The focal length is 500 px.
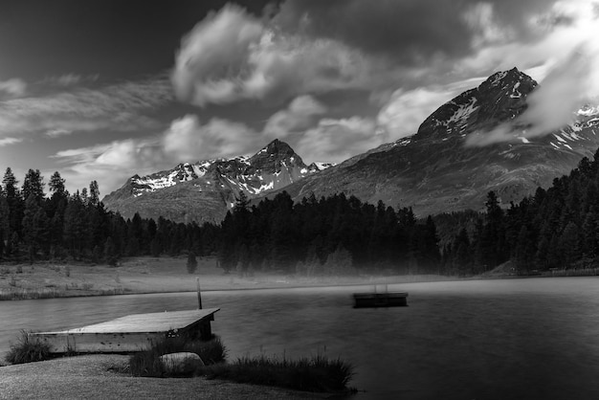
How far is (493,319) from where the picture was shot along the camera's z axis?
55.6 metres

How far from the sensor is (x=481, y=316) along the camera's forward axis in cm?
5878

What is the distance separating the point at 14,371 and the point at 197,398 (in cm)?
1053

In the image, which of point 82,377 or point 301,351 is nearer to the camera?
point 82,377

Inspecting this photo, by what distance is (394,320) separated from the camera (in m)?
59.0

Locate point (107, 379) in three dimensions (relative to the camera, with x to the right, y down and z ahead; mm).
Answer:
(-7805, 7299, 20406)

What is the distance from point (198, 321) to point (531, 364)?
23378 mm

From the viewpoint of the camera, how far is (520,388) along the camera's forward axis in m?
25.5

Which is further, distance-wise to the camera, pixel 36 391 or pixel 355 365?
pixel 355 365

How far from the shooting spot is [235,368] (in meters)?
22.8

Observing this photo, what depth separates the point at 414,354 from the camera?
3556 cm

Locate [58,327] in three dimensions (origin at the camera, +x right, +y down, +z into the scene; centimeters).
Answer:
(-2543, 1350, 5300)

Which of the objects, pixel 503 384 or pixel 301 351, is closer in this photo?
pixel 503 384

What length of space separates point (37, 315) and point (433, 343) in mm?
55534

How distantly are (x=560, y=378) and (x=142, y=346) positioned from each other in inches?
943

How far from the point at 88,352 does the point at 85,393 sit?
1383 centimetres

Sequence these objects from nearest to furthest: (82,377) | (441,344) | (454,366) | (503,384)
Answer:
(82,377), (503,384), (454,366), (441,344)

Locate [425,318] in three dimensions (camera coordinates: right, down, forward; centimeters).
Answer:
(1487, 1397, 5928)

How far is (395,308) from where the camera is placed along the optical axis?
75.2 meters

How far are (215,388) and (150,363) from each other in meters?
4.95

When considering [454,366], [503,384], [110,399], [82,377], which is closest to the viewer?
[110,399]

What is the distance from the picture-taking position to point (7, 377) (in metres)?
20.8

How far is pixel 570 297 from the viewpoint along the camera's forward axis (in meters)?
79.8
